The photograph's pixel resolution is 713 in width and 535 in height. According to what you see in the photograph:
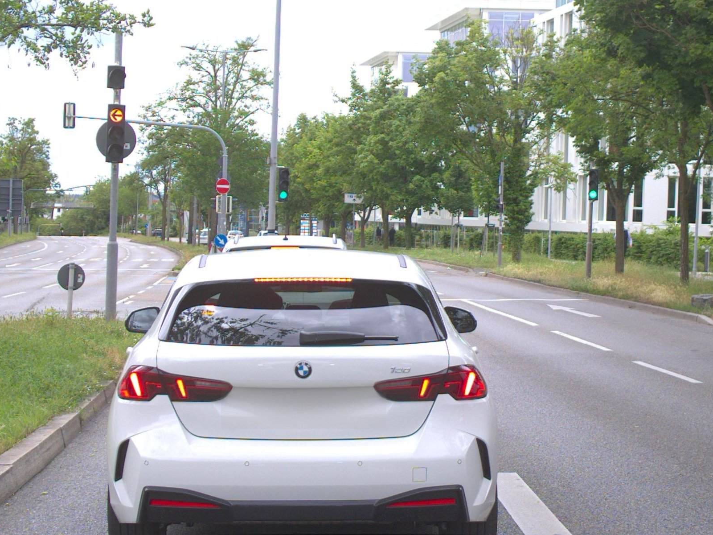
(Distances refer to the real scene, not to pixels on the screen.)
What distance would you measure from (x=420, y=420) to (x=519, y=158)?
5873cm

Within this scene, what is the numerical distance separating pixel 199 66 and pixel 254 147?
14789 mm

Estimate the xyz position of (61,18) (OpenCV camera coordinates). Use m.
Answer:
(-2.96, -2.48, 15.25)

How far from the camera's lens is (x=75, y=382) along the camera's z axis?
1335cm

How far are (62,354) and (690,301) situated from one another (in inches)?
778

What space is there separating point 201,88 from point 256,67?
3083 mm

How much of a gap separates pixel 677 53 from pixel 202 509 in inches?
1089

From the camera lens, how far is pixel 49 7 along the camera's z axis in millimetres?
15364

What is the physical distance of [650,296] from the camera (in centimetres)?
3508

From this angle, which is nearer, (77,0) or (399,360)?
(399,360)

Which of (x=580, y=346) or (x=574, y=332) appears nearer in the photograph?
(x=580, y=346)

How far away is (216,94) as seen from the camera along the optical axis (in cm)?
7911

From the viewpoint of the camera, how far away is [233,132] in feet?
217

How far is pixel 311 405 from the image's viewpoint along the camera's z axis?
6528 millimetres

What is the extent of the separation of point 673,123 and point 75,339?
76.1ft

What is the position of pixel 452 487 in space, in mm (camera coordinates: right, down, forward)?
(406, 925, 6472)

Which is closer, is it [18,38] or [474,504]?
[474,504]

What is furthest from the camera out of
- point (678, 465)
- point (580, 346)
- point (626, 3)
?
point (626, 3)

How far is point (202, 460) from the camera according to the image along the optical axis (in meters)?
6.49

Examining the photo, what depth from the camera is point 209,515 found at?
6.46m

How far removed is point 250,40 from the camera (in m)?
79.2

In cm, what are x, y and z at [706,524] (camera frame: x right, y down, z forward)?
(193, 140, 843)

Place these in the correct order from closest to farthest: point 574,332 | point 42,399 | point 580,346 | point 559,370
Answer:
point 42,399 < point 559,370 < point 580,346 < point 574,332
